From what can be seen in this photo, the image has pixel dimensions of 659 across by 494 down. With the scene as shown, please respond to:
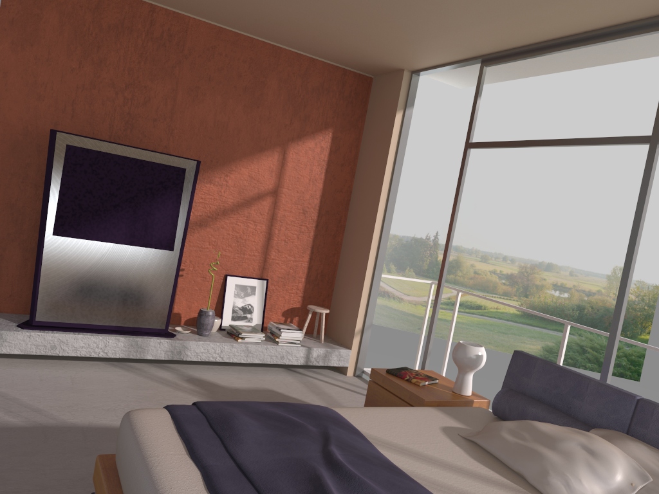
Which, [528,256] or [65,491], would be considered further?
[528,256]

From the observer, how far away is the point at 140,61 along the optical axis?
5.07 m

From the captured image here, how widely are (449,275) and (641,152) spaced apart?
8275 mm

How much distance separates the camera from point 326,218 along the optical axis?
6.16 m

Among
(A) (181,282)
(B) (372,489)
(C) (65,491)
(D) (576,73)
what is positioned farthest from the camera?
(D) (576,73)

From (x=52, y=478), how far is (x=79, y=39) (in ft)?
11.7

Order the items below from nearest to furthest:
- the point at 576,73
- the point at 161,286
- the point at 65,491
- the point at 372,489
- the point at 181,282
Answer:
the point at 372,489
the point at 65,491
the point at 161,286
the point at 181,282
the point at 576,73

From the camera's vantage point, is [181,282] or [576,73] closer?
[181,282]

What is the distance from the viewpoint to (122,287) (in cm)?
481

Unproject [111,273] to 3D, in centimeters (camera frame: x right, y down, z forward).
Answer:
(-182, 22, 476)

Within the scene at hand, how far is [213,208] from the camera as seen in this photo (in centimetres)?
556

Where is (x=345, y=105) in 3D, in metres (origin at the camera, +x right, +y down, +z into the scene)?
(0.17, -1.51, 6.09)

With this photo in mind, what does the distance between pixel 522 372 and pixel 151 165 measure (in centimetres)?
335

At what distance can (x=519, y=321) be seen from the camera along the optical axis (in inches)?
857

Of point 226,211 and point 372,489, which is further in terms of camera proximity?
point 226,211

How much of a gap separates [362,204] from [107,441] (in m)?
3.50

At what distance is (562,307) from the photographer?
21.5 metres

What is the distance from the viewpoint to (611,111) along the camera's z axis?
69.0 feet

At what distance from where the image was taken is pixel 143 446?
223 centimetres

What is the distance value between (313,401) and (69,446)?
210 centimetres

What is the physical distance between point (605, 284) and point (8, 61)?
69.4ft

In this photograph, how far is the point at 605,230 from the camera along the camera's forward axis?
833 inches

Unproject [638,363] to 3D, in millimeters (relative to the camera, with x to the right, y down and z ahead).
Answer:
(11366, 4302, 21021)
